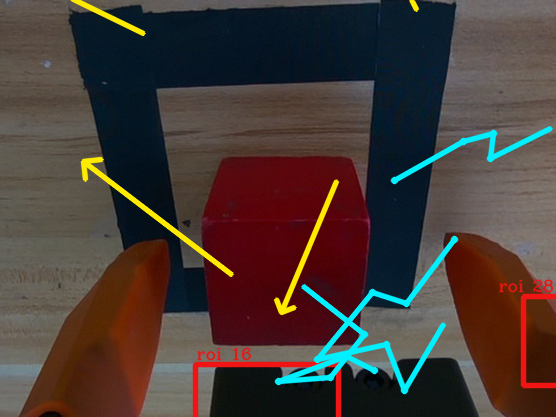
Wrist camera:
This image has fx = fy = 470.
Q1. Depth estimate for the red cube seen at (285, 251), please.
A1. 10.8 centimetres

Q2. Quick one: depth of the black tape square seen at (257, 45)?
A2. 12.9 centimetres

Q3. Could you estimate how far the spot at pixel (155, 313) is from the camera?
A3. 12.3 centimetres

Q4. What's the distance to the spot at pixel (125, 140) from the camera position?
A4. 14.2 centimetres

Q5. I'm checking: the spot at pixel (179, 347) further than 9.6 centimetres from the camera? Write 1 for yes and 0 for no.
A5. 1

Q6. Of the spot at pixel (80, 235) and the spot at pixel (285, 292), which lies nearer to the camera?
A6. The spot at pixel (285, 292)

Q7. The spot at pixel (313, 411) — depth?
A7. 7.0 centimetres

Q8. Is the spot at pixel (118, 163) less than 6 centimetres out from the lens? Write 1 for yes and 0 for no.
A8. 0

